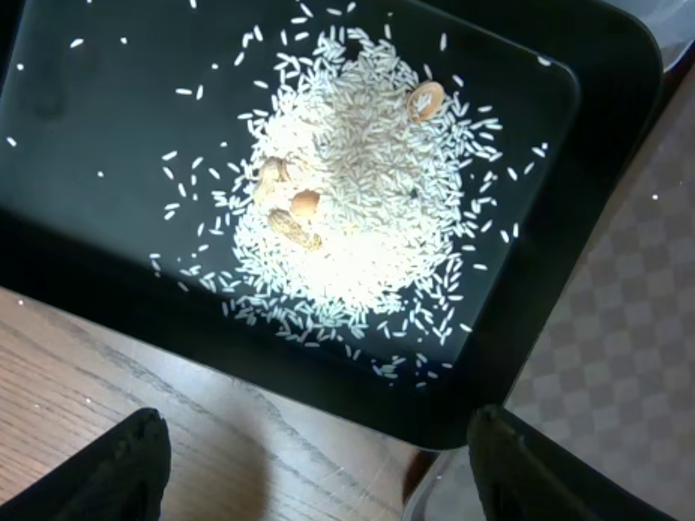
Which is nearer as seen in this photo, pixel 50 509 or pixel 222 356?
pixel 50 509

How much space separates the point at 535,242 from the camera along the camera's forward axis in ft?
0.747

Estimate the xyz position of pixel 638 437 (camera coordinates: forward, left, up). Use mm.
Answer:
(256, -147, -90)

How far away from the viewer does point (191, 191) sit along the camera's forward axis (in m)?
0.223

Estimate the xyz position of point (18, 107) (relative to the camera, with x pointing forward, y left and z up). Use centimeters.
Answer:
(21.3, 15.1, 7.1)

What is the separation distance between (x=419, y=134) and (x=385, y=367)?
0.112 metres

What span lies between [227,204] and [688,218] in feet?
0.705

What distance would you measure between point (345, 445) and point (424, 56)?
0.193 m

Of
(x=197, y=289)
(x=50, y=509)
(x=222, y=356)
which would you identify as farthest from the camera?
(x=197, y=289)

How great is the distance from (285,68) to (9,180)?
0.141 meters

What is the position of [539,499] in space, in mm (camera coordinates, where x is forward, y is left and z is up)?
(68, -26, -33)

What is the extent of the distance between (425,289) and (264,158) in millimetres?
97

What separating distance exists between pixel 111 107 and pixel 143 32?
0.118 ft

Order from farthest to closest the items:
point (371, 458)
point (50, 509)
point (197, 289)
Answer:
1. point (371, 458)
2. point (197, 289)
3. point (50, 509)

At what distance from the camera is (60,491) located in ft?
0.199

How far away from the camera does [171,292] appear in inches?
9.10

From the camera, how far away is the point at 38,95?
8.36 inches

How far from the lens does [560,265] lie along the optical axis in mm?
212

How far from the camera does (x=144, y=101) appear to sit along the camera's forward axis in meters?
0.215

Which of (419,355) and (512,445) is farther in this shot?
(419,355)

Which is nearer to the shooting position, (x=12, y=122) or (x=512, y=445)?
(x=512, y=445)

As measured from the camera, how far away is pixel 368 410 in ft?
0.710

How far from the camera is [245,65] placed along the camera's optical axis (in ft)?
0.702
